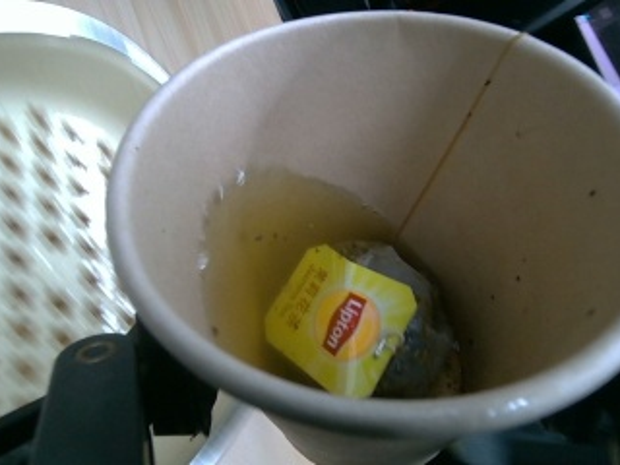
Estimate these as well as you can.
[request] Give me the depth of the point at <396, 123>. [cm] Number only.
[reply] 10.5
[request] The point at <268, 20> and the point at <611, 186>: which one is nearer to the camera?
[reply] point at <611, 186>
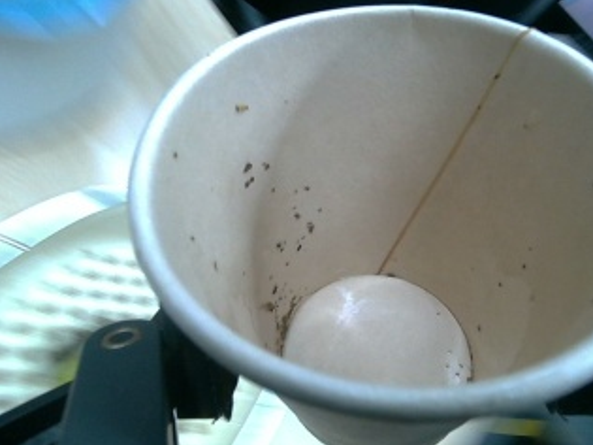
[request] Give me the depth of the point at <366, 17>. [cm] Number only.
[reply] 9.0
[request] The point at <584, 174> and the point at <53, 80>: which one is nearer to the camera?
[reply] point at <584, 174>
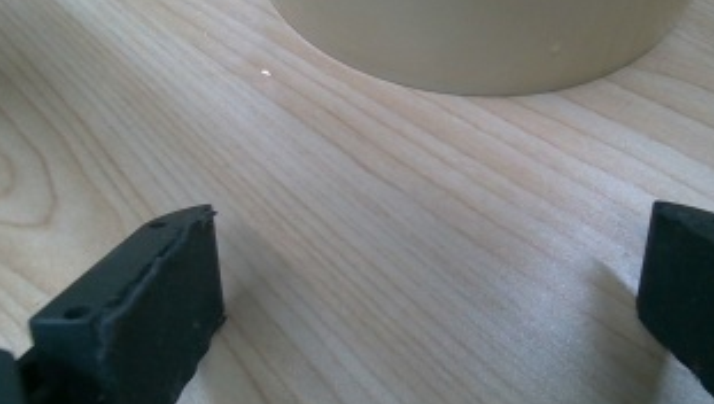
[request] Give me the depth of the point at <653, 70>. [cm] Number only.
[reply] 12.4
